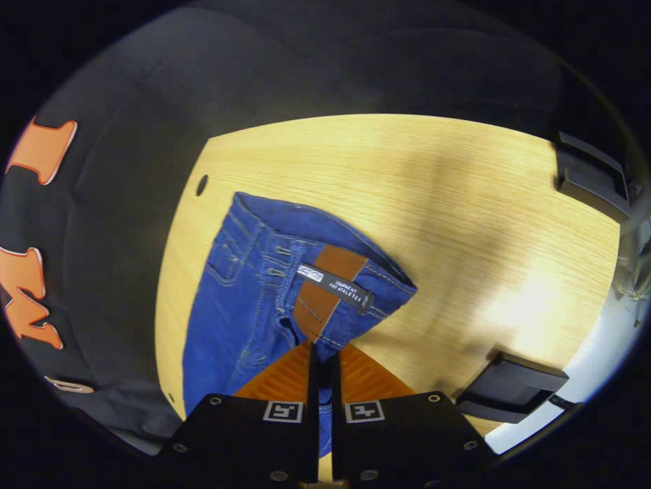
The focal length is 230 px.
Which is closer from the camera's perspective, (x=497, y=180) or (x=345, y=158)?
(x=497, y=180)

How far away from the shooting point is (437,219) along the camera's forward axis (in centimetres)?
14.4

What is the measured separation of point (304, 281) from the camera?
145mm

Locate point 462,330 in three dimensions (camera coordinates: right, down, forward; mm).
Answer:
(93, 65, 118)

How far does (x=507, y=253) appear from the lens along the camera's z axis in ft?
0.36

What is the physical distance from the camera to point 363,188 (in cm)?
18.3

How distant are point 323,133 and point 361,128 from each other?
0.05 meters

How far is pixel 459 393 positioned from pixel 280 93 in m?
0.71

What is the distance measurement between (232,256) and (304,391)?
22.8 centimetres

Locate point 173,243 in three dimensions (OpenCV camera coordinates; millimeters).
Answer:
(-373, -5, 453)

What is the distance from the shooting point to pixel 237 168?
314 mm

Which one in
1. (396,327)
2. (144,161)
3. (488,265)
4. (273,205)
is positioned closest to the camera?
(488,265)

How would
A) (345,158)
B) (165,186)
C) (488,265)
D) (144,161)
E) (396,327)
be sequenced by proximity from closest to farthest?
1. (488,265)
2. (396,327)
3. (345,158)
4. (144,161)
5. (165,186)

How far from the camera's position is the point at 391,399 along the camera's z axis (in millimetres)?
62

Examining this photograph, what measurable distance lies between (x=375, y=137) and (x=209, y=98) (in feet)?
1.67

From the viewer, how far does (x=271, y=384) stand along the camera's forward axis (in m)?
0.08

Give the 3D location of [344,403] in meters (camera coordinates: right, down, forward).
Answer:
(0.008, 0.071, 0.066)

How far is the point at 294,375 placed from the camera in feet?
0.30

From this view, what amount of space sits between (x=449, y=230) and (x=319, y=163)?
14.7 cm

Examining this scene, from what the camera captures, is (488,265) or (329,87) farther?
(329,87)

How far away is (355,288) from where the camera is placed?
4.84 inches

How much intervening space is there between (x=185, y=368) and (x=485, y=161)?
0.58m

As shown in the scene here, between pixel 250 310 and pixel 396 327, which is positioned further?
pixel 250 310
